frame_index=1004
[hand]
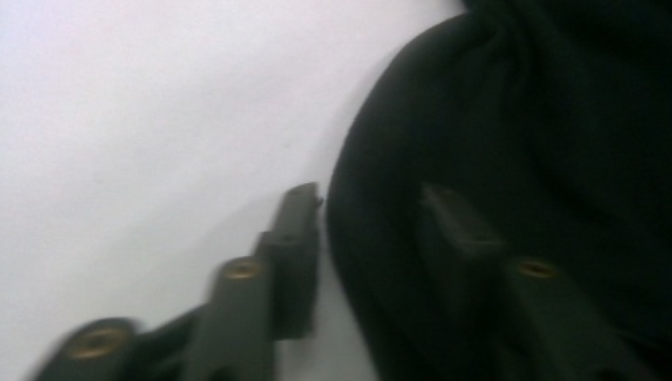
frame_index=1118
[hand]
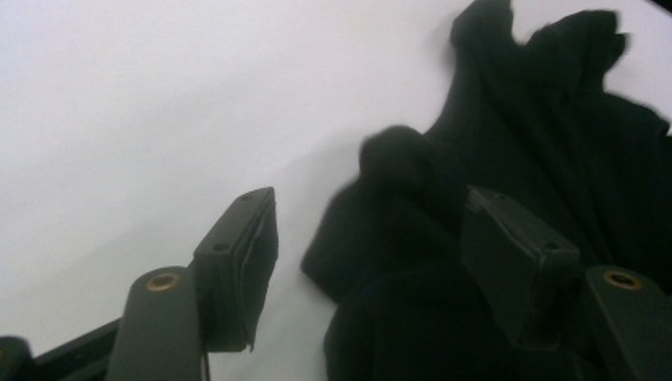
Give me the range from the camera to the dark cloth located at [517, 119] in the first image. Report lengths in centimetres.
The depth is 13.1cm.
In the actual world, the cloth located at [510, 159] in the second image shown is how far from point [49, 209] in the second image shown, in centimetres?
Estimated: 23.5cm.
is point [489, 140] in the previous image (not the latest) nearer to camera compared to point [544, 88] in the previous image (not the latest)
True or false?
true
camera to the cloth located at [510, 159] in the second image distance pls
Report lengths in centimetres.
The camera is 21.3cm from the cloth located at [510, 159] in the second image.
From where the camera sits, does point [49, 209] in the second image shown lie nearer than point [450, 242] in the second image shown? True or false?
true
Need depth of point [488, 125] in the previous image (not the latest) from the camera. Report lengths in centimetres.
12.5cm or so.
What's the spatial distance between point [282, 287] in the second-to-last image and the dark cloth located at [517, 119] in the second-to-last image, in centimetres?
About 10.8cm.
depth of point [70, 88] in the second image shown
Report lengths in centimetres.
About 16.9cm from the camera.
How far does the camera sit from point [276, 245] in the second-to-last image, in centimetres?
Around 7.4cm.
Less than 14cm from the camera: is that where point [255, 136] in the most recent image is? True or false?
false
